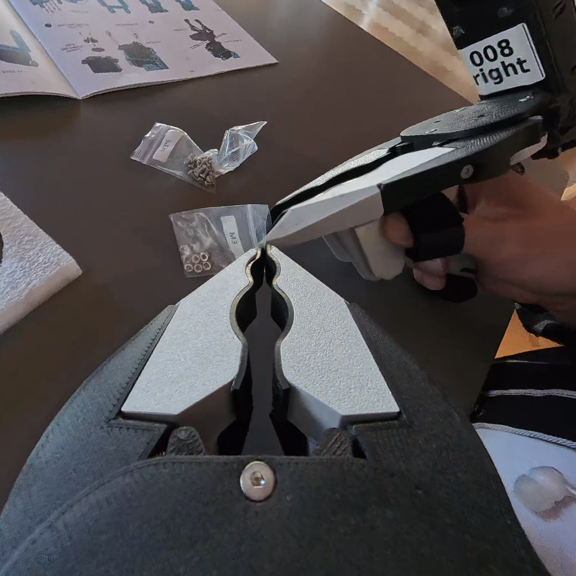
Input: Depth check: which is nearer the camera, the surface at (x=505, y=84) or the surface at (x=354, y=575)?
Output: the surface at (x=354, y=575)
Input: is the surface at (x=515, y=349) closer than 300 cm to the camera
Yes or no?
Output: yes
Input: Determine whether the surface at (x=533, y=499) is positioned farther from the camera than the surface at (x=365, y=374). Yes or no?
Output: yes
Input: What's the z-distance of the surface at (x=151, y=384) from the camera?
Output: approximately 7.0 cm
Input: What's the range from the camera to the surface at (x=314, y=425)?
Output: approximately 7.1 cm
